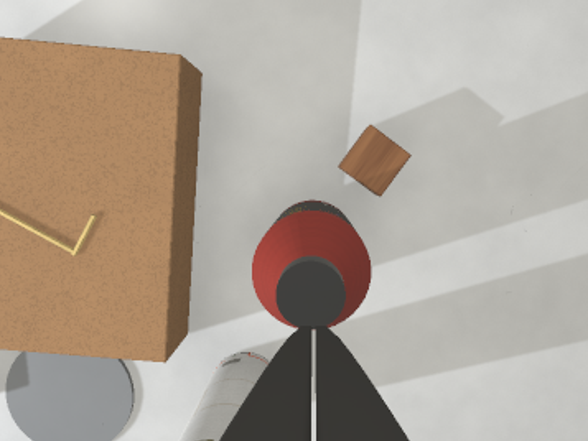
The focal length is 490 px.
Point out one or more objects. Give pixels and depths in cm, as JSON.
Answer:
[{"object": "box", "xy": [60, 171], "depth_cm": 30.6}, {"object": "hex key", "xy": [33, 229], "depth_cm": 30.7}, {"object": "coaster", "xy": [70, 400], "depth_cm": 37.8}, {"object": "bottle", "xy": [312, 277], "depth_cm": 20.5}, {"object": "block", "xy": [374, 160], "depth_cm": 31.9}]

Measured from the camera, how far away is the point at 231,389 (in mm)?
305

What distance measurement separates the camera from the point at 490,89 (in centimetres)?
34.3

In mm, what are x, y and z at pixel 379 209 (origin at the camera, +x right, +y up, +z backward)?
(65, 7, -356)

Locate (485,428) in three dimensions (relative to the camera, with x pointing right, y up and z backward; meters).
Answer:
(0.152, -0.165, -0.369)

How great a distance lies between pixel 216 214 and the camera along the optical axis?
14.25 inches

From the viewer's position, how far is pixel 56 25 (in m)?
0.354

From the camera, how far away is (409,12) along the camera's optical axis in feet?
1.119

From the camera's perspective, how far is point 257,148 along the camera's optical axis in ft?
1.167

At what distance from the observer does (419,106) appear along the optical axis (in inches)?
13.66

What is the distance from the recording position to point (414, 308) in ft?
1.188
